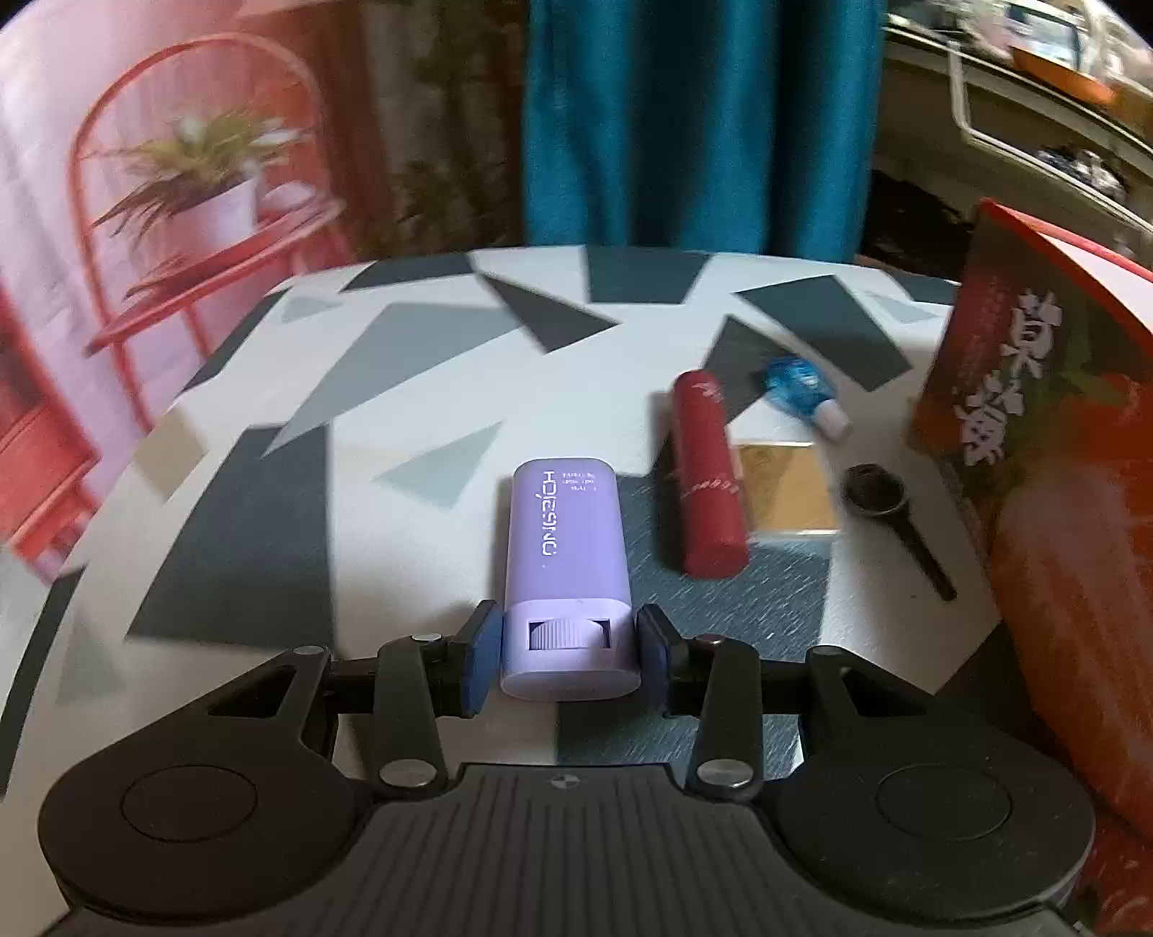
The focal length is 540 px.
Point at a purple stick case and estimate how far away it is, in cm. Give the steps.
Position in the image: (566, 541)
Opposite edges: (505, 582), (628, 577)
Size in pixels = sqrt((628 - 505)^2 + (582 - 577)^2) = 123 px
Physical size: about 3.5 cm
Depth = focal length * physical size / size in pixels = 540 * 3.5 / 123 = 15.4 cm
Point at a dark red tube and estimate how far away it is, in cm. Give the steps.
Position in the image: (707, 476)
Opposite edges: (677, 477), (734, 472)
Size in pixels = sqrt((734 - 677)^2 + (477 - 472)^2) = 57 px
Physical size: about 2.2 cm
Depth = focal length * physical size / size in pixels = 540 * 2.2 / 57 = 20.8 cm
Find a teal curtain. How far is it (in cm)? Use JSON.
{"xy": [700, 123], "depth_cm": 33.2}
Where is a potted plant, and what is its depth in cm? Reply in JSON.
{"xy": [195, 195], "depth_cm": 52.6}
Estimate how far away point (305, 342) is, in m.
0.326
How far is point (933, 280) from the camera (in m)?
0.384
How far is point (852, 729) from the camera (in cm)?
6.3
